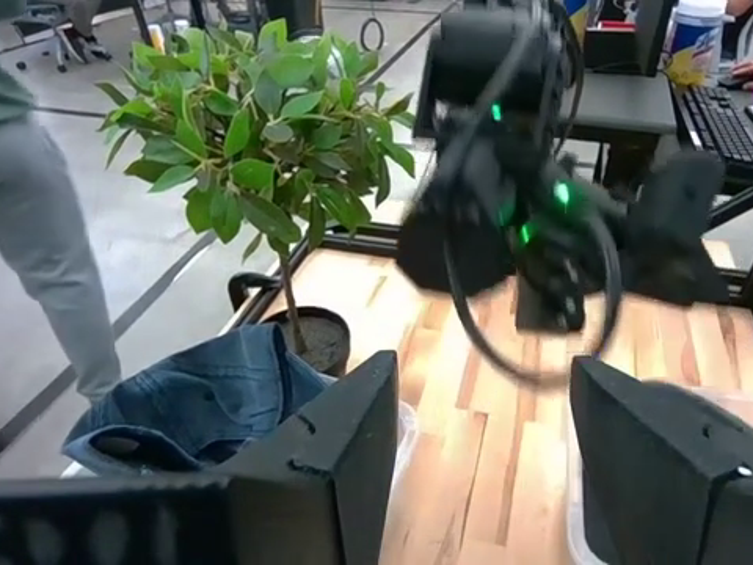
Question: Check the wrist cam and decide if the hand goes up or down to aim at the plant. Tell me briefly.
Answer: That's a move up.

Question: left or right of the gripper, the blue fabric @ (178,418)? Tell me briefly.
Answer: For the blue fabric @ (178,418), it's left.

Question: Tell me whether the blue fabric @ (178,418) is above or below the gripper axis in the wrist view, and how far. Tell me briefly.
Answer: Shift 8.3 in down to line up.

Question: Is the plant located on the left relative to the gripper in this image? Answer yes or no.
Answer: yes

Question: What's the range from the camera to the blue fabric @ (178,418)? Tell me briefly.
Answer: Somewhere near 17.9 in.

